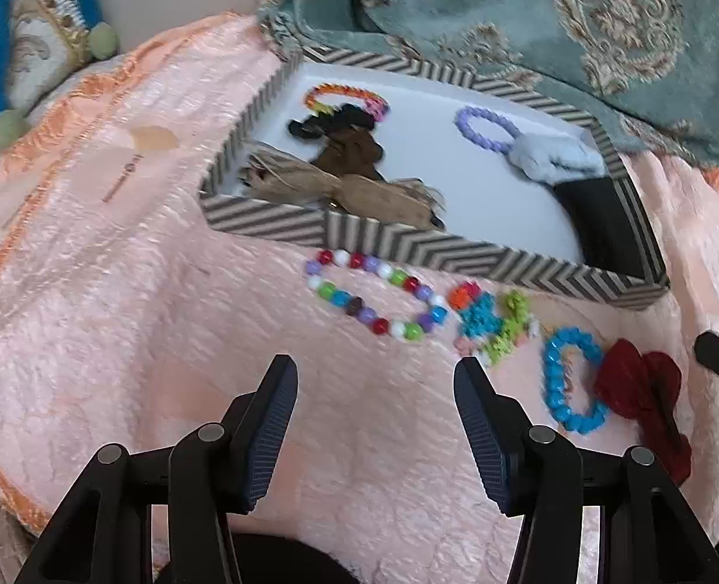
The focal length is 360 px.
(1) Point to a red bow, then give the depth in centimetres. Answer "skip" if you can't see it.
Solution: (645, 395), 16 centimetres
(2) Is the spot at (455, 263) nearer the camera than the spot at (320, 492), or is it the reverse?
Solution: the spot at (320, 492)
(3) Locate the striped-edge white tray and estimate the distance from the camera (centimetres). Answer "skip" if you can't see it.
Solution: (425, 242), 20 centimetres
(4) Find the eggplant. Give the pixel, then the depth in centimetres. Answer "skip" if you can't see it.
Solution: skip
